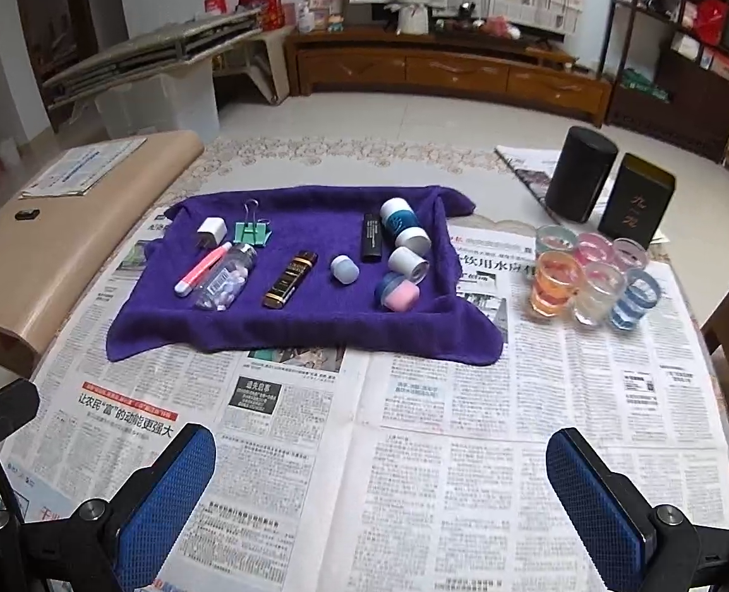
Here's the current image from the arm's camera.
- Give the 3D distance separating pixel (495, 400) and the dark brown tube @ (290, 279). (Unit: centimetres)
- 22.9 centimetres.
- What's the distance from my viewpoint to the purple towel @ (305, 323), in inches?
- 13.0 inches.
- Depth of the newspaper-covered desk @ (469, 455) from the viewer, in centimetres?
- 27.5 centimetres.
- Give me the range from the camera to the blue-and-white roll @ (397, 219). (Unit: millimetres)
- 418 millimetres.
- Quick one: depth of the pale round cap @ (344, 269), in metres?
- 0.387 metres.
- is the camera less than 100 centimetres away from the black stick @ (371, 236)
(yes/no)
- Yes.
